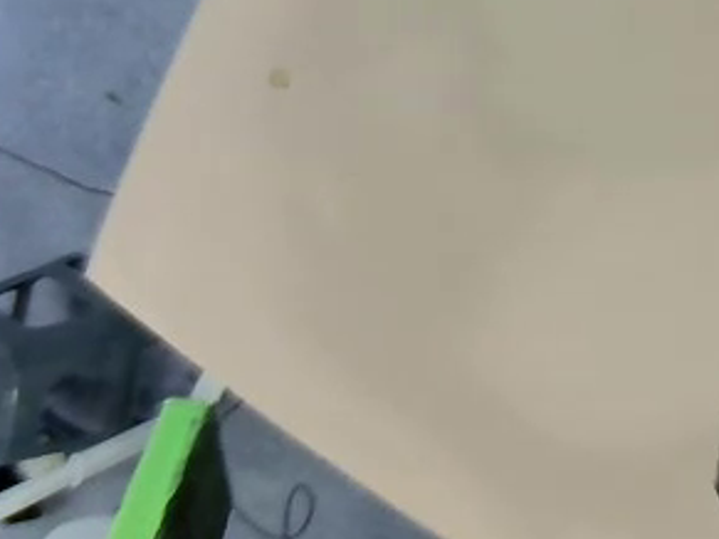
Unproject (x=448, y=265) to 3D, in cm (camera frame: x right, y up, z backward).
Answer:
(6.8, 0.3, -68.9)

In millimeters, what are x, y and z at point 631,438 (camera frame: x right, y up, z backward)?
(202, -131, -650)

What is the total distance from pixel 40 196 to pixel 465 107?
5.057 ft

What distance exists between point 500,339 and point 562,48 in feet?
0.74

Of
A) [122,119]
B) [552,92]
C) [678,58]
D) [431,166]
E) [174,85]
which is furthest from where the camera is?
[122,119]

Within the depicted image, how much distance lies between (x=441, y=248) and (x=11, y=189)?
5.248 ft

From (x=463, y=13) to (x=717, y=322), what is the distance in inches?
11.82

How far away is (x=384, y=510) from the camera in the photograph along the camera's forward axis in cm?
172.9

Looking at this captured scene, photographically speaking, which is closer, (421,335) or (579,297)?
(579,297)

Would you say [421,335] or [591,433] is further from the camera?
[421,335]

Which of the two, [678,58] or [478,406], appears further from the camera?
[478,406]

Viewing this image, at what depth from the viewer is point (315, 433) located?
0.75 metres

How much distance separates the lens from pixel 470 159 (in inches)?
26.41

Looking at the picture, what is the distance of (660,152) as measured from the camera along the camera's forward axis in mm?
614

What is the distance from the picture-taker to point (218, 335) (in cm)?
78.0

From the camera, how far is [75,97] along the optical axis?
6.240 ft

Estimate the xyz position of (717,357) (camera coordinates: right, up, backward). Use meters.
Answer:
(0.259, -0.068, -0.617)

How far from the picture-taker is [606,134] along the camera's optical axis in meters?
0.63

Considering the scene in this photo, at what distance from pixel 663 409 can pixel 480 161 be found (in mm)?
232

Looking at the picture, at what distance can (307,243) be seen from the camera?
73.3 centimetres

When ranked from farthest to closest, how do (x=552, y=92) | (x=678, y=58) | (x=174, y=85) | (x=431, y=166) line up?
(x=174, y=85), (x=431, y=166), (x=552, y=92), (x=678, y=58)

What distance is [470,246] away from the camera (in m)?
0.68

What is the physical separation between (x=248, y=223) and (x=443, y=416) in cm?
22.7
